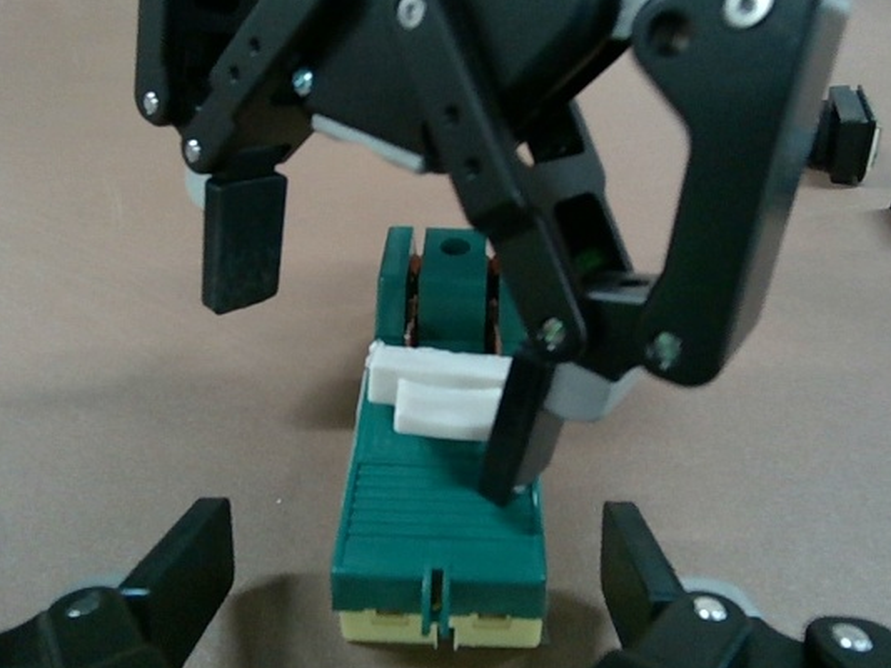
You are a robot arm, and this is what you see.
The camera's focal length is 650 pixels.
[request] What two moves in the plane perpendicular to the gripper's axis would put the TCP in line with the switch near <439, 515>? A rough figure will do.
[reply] 7 millimeters to the right and 19 millimeters up, then it's aligned.
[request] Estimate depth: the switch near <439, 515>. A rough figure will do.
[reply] I'd say 134 millimeters.
